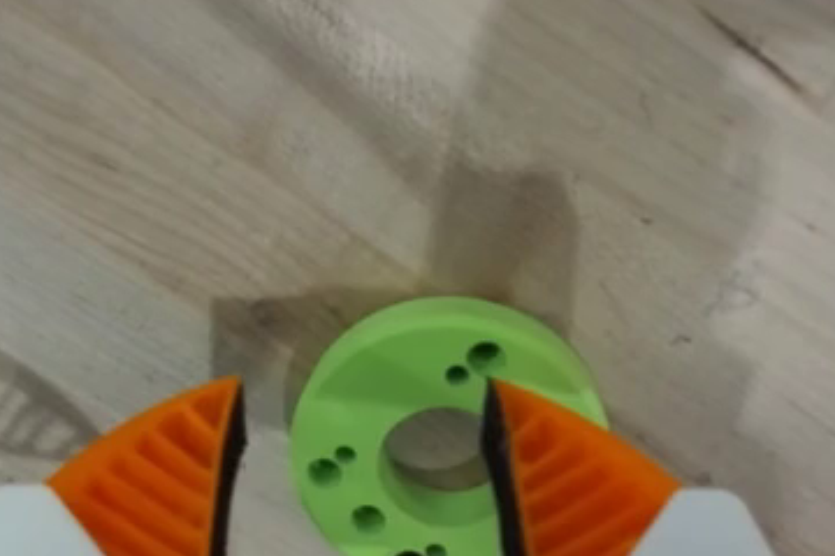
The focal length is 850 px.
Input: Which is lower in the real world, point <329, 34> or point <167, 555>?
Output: point <329, 34>
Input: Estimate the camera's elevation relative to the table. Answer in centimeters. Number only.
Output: 21.9
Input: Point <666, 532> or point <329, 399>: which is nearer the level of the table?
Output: point <329, 399>
